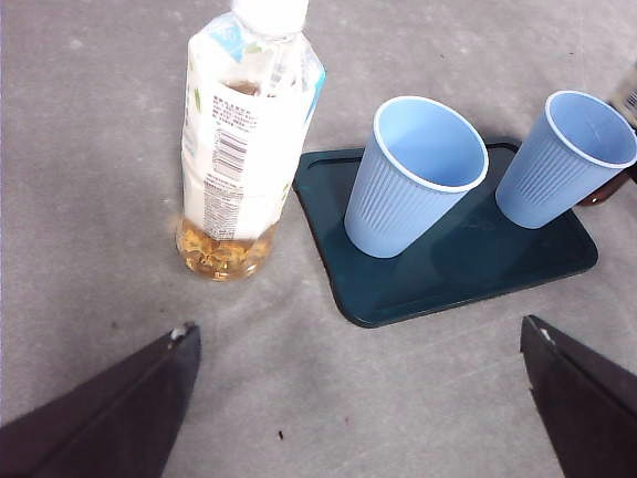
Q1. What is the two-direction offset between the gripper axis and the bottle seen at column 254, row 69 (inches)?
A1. 1.9 in to the left and 2.1 in up.

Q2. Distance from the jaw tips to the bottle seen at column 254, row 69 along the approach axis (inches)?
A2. 5.0 in.

